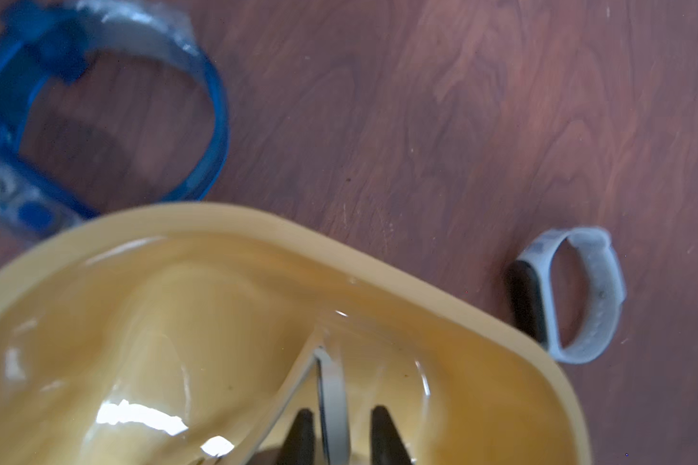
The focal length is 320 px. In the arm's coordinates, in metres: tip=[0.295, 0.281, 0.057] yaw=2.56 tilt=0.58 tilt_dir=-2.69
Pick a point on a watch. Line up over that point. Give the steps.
Watch: at (333, 399)
Going straight down, the gripper lands at: (347, 429)
Error right in the image ≈ -0.006 m
Error up in the image ≈ 0.011 m
Image right, in the arm's axes = (cos(yaw), sin(yaw)) = (cos(2.56), sin(2.56)) = (-0.836, 0.549)
Image up, in the arm's axes = (-sin(yaw), cos(yaw)) = (-0.549, -0.836)
Move = error right × image right + error up × image up = -0.006 × (-0.836, 0.549) + 0.011 × (-0.549, -0.836) = (-0.001, -0.012) m
Target = tip + move = (0.295, 0.281) + (-0.001, -0.012) = (0.294, 0.269) m
Length of the move = √((-0.001)² + (-0.012)²) = 0.012 m
Lined up before moving (within 0.02 m)? 0.012 < 0.02, so yes
